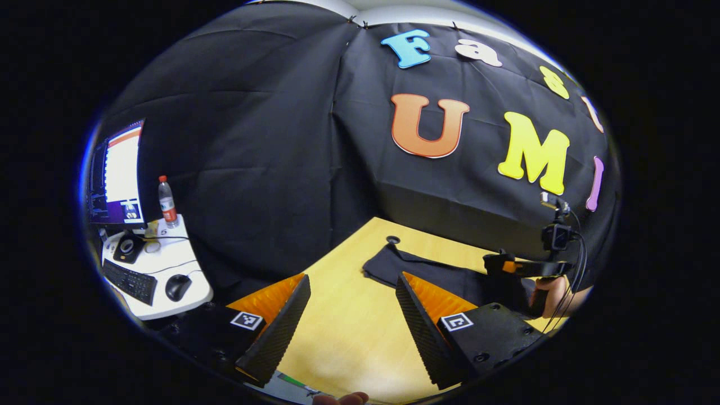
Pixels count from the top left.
| the pale wooden bench at [349, 332] z-depth | 26 cm |
| direct distance the pale wooden bench at [349, 332]–the point at [484, 278] | 44 cm |
| camera-nearest of the point at [316, 264] and the point at [409, 86] | the point at [316, 264] |
| the point at [427, 194] z distance from camera | 68 cm |
| range delta the point at [436, 190] minus the point at [417, 297] | 56 cm |
| viewer distance to the point at [484, 278] | 42 cm |
